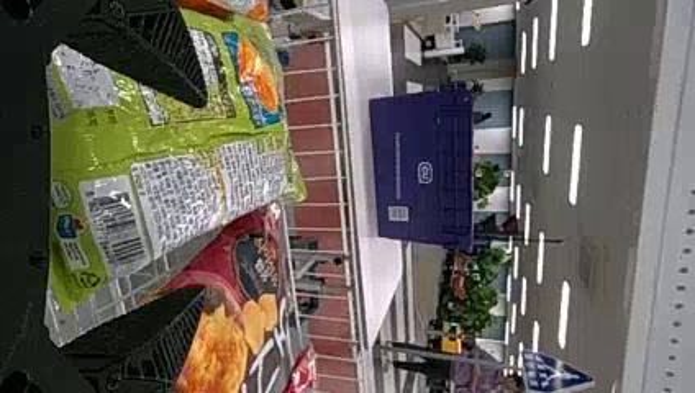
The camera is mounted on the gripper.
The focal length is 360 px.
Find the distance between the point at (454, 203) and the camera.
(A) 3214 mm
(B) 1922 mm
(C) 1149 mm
(C) 1149 mm
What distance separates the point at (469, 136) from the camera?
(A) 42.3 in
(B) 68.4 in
(A) 42.3 in
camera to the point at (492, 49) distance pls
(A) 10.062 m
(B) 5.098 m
(A) 10.062 m
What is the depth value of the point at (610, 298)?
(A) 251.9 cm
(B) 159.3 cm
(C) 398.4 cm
(C) 398.4 cm
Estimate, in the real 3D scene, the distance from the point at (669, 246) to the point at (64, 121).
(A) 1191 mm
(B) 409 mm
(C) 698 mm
(B) 409 mm
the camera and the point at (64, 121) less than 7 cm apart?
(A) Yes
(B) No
(B) No
